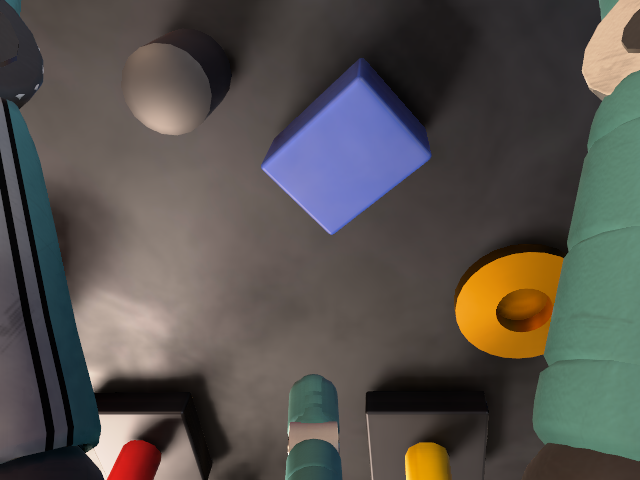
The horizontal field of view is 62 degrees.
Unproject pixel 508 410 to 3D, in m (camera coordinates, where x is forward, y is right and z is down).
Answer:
(0.323, 0.114, 0.103)

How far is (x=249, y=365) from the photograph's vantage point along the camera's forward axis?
32.4 cm

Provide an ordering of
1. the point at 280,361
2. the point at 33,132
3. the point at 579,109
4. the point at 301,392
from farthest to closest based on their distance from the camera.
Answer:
the point at 280,361, the point at 33,132, the point at 579,109, the point at 301,392

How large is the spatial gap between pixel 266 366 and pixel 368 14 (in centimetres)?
20.5

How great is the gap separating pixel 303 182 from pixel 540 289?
0.437 ft

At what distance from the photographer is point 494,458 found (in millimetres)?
346

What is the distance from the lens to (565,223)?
0.846 ft

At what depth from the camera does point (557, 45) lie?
0.218m

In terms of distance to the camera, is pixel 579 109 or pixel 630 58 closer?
pixel 630 58

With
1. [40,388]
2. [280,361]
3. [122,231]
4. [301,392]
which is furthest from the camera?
[280,361]

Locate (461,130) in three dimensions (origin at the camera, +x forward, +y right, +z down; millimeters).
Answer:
(240, 63, -49)

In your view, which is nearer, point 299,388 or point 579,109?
point 299,388

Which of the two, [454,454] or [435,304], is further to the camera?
[454,454]

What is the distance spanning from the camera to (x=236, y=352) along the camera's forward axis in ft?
1.050

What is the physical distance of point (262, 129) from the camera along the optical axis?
0.814 ft

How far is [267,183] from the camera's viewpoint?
26.2cm

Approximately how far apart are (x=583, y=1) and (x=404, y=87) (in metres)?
0.075

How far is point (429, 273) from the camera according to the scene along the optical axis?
27.9 cm

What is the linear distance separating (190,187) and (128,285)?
76 millimetres

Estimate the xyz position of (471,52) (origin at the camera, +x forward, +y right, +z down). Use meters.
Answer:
(0.223, 0.063, -0.078)

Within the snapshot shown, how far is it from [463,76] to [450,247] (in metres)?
0.085

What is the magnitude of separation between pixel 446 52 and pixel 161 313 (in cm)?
20.7

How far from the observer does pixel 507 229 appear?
0.262 meters
